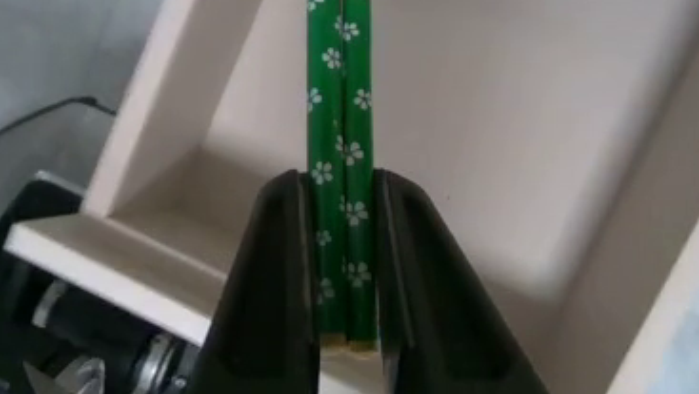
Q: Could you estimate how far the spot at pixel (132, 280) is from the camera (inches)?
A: The spot at pixel (132, 280) appears at a camera distance of 13.8 in.
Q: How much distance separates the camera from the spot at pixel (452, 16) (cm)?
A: Relative to the camera, the spot at pixel (452, 16) sits at a depth of 50.3 cm.
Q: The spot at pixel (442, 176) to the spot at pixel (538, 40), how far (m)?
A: Between the spot at pixel (442, 176) and the spot at pixel (538, 40), the distance is 0.127 m.
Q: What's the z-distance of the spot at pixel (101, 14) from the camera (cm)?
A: In this image, the depth of the spot at pixel (101, 14) is roughly 86.8 cm.
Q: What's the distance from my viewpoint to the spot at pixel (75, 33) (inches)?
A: The z-distance from the camera to the spot at pixel (75, 33) is 34.4 in.
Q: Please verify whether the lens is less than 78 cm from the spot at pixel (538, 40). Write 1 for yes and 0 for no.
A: 1
